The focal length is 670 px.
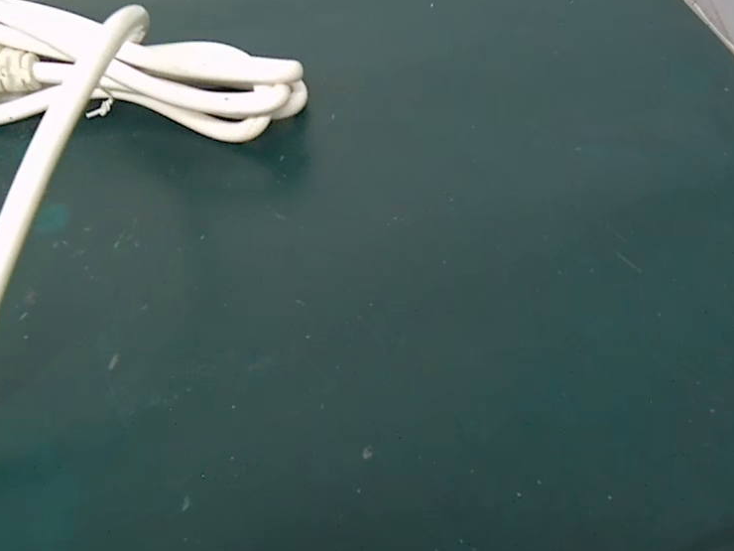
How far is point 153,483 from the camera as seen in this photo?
18.4cm

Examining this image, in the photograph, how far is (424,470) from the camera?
190mm

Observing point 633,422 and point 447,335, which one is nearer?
point 633,422

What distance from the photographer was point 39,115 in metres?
0.298

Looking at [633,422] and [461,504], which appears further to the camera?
[633,422]

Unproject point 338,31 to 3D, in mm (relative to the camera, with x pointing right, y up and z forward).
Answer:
(-15, 113, 357)

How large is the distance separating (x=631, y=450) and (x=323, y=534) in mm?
94

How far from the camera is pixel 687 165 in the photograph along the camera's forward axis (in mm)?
289

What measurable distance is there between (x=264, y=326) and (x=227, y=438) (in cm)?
4.2

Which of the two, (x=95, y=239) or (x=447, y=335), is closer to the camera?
(x=447, y=335)

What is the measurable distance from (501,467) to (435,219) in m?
0.100

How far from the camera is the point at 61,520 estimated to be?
6.93 inches

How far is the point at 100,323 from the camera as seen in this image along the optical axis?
22.3 centimetres

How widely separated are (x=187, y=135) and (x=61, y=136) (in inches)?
4.12

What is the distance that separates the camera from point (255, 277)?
0.785 feet

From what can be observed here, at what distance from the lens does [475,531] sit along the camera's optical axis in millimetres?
178

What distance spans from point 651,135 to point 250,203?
0.173 m

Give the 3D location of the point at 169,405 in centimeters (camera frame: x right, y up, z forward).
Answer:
(-6.2, -3.8, 20.2)

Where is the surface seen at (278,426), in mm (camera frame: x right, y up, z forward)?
(-27, -43, 199)

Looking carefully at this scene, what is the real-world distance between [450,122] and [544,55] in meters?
0.072

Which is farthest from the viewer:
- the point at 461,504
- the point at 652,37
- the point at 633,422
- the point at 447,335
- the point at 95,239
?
the point at 652,37

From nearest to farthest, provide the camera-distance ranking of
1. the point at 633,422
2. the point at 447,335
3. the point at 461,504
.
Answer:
1. the point at 461,504
2. the point at 633,422
3. the point at 447,335

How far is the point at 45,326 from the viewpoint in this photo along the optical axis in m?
0.222
